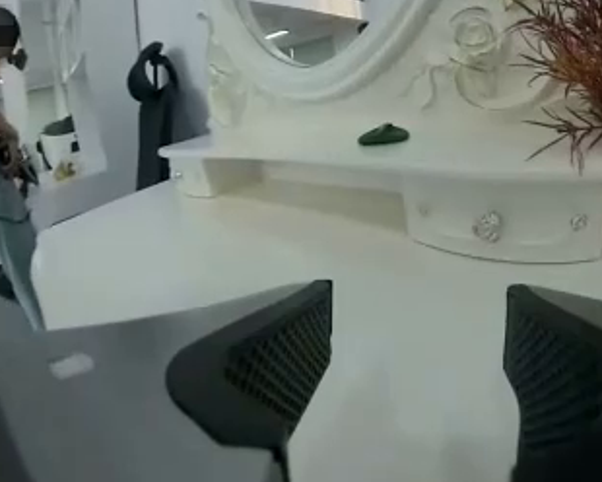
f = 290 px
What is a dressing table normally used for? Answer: It is used for sitting at while grooming, doing makeup or styling hair.
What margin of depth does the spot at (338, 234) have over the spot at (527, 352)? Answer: 25.2 centimetres
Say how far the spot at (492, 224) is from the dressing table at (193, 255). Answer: 32.6 centimetres
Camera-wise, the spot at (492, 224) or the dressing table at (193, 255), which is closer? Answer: the spot at (492, 224)
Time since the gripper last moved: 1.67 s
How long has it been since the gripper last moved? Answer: 1.67 s
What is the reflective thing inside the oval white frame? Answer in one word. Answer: Mirror
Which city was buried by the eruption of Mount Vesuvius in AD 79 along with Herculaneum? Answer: Pompeii
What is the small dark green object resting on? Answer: The raised white shelf
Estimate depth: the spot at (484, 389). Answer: 13.6 centimetres
